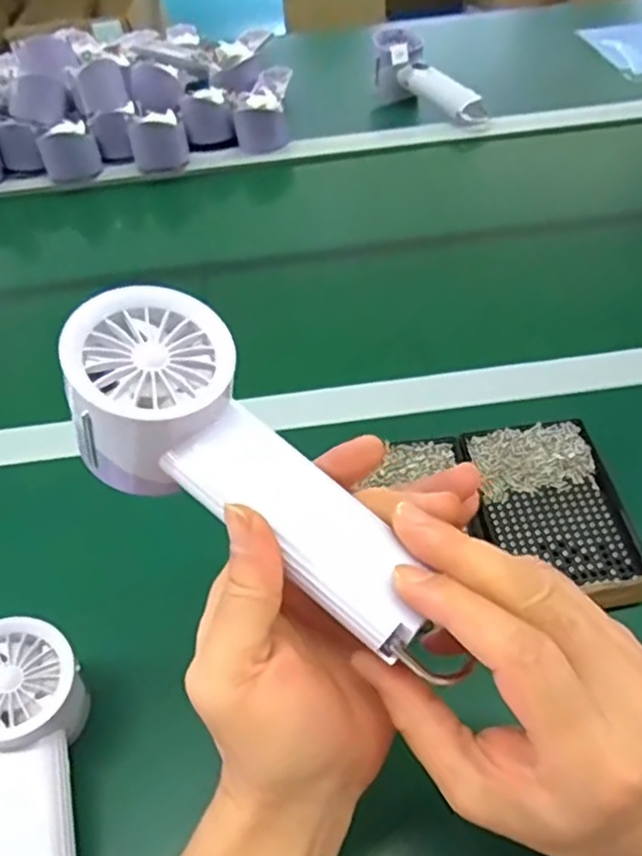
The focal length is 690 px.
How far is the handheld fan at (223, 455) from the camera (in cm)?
27.0
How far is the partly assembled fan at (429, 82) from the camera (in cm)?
87.6
